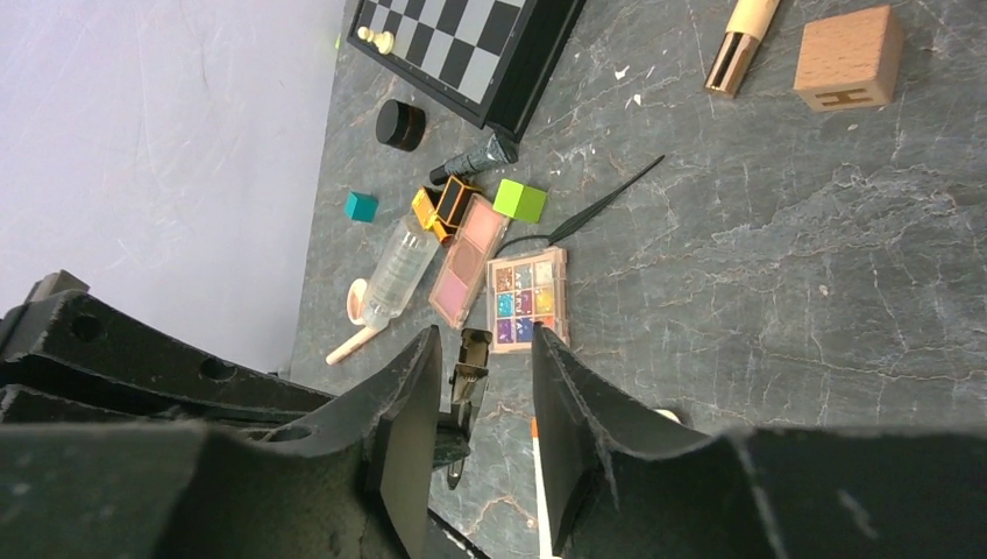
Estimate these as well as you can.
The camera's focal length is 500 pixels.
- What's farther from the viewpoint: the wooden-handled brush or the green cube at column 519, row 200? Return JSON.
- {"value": "green cube"}
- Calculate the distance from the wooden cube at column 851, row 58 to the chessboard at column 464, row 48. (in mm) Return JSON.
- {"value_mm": 273}
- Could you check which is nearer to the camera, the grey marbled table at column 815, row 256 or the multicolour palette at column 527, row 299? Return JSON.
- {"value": "grey marbled table"}
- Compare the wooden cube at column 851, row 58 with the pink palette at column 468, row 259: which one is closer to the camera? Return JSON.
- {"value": "wooden cube"}
